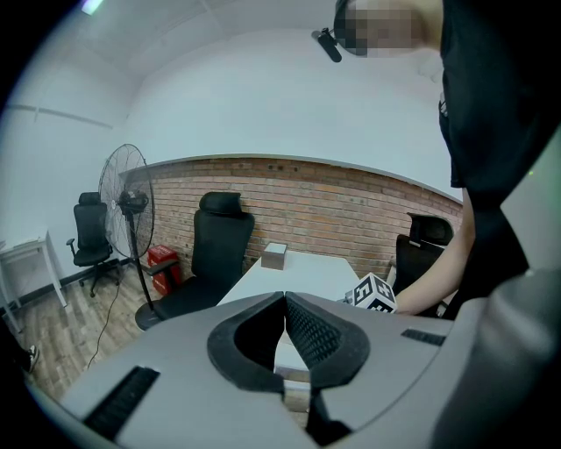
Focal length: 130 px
Q1. In this picture, how far from the camera is the point at (339,245)?
A1. 0.999 m.

Q2. In this picture, how far from the camera is the point at (237,216)?
A2. 0.958 m.

Q3. In this picture, how far from the camera is the point at (198,177)?
A3. 1.058 m.

Q4. In this picture, how far from the camera is the point at (249,187)?
A4. 1.015 m.

Q5. In this picture, how far from the camera is the point at (287,228)?
A5. 1.027 m.

Q6. In this picture, how far from the camera is the point at (361,124)?
A6. 0.715 m.

